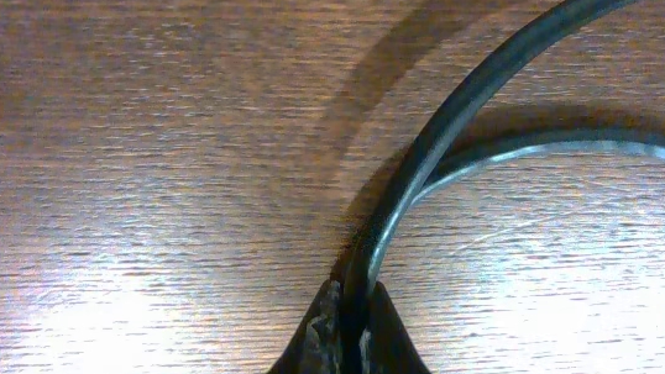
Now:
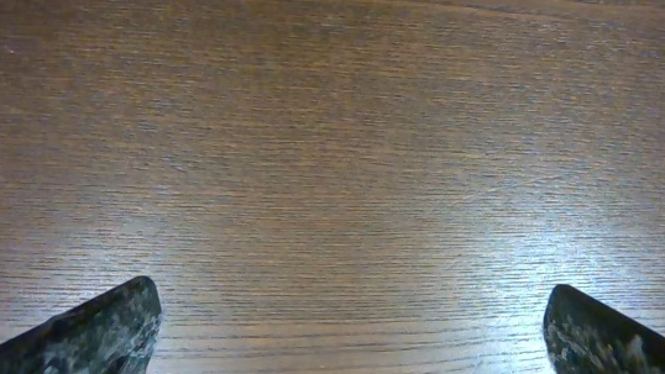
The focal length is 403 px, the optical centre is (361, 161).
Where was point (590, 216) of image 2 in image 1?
out of view
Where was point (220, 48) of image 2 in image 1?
out of view
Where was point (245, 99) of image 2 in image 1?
[58, 79]
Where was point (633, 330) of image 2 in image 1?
on the gripper
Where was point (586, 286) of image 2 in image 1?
out of view
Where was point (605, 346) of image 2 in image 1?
on the gripper
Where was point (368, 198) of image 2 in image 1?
[307, 247]
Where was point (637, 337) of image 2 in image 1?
on the gripper
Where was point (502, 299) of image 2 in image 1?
out of view
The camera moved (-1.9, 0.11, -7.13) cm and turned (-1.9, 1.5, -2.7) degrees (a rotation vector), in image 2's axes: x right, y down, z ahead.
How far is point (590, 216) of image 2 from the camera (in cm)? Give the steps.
Match in image 1: out of view, so can't triangulate
Estimated depth ≈ 17.2 cm
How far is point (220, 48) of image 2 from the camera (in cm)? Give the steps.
Match in image 1: out of view, so can't triangulate
Estimated depth ≈ 14.2 cm
